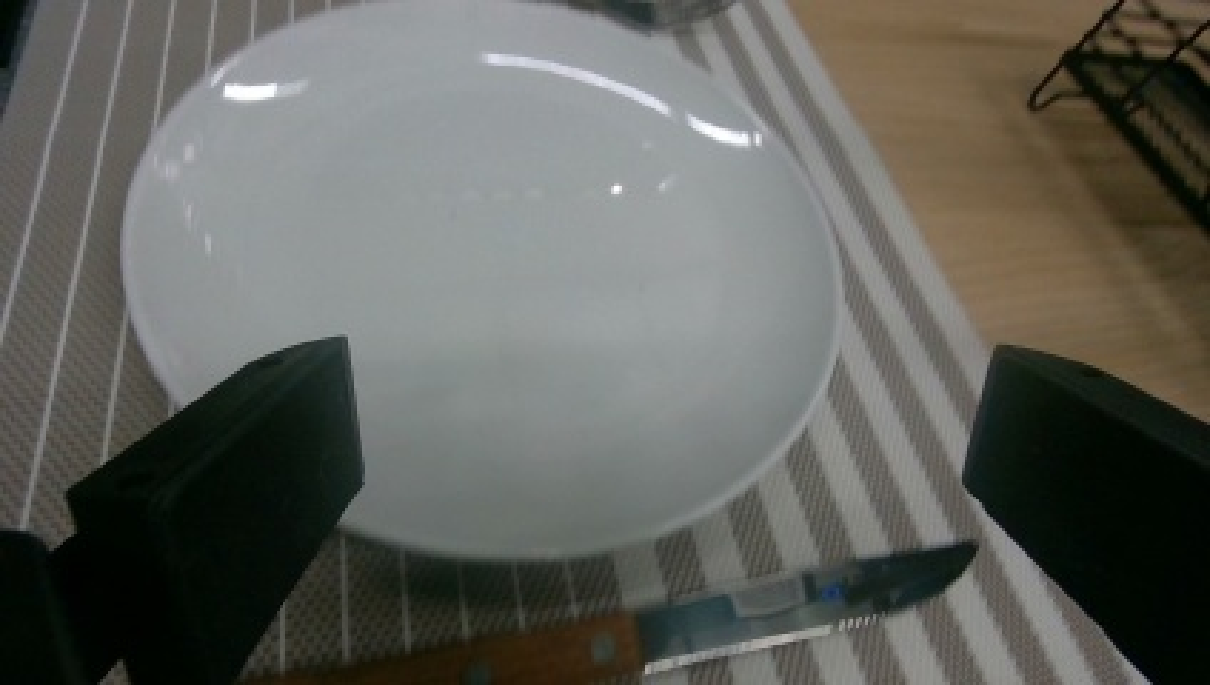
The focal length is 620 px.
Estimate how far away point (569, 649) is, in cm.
13.5
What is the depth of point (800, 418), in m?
0.167
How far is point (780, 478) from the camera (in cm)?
17.8
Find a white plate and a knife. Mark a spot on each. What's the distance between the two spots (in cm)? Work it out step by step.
White plate: pixel (455, 181), depth ≈ 20.6 cm
Knife: pixel (803, 606), depth ≈ 15.8 cm
Offset in the image plane ≈ 15.8 cm
Depth offset = 20.6 − 15.8 = 4.8 cm
Straight-line distance = √(offset in the image plane² + depth offset²) = √(15.8² + 4.8²) = 16.5 cm
